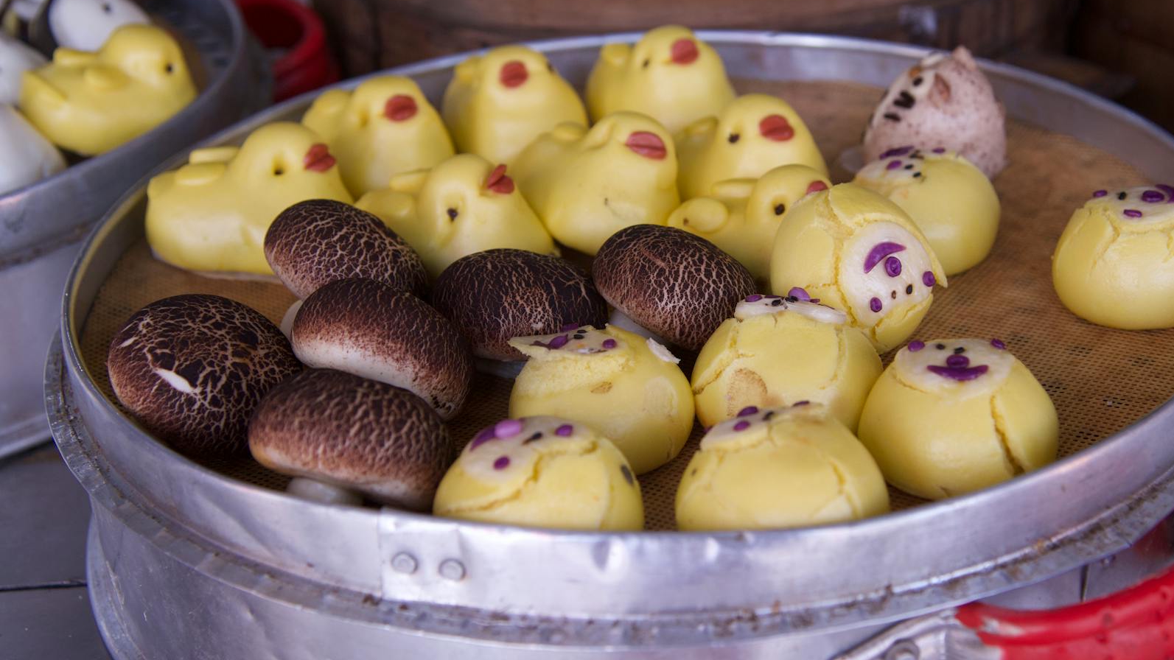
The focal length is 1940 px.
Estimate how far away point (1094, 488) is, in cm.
55.9
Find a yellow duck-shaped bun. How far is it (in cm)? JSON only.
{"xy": [236, 199], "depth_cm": 69.2}
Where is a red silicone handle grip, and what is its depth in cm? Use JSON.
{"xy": [1128, 631], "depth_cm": 54.1}
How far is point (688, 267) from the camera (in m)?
0.624
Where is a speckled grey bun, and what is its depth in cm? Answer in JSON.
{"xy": [353, 436], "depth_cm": 55.6}
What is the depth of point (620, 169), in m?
0.680
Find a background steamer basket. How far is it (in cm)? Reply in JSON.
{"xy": [490, 18], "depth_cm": 91.6}
